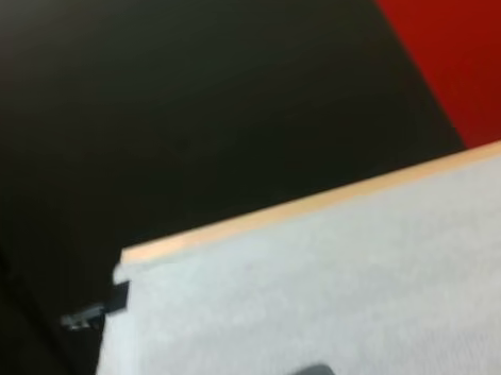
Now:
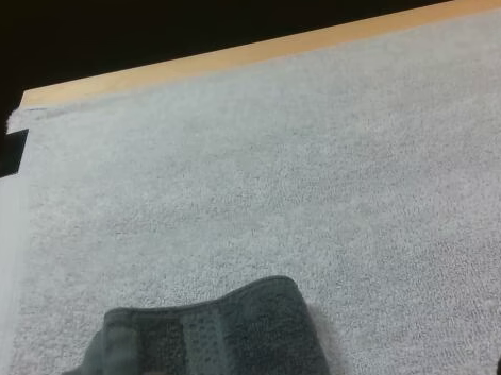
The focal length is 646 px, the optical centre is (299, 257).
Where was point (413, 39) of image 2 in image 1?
[406, 192]
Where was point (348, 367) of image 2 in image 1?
out of view
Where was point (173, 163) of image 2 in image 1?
[237, 294]
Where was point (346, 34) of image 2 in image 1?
[356, 191]
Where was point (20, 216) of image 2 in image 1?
[132, 340]
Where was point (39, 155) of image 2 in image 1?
[139, 296]
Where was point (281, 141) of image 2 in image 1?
[314, 273]
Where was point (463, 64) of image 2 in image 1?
[443, 208]
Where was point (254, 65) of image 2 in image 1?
[290, 219]
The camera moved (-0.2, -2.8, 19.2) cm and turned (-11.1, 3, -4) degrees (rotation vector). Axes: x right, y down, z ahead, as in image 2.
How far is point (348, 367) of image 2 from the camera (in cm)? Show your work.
Match in image 1: out of view, so can't triangulate
Depth ≈ 34.9 cm
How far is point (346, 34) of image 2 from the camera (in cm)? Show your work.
Match in image 1: (356, 191)
Lens distortion: small
Without the rotation = (356, 191) rotated by (11.1, -3, 4) degrees = (333, 64)
Shift in y = 64 − 34 = 30 px
Pixels from centre = 64 − 257 = -193 px
Depth = (focal length × move down − pixels from centre × move ahead) / shift = (646 × (-2.8) − (-193) × 19.2) / 30 = (-1808.8 − (-3705.6)) / 30 = 1896.8 / 30 = 63.2 cm
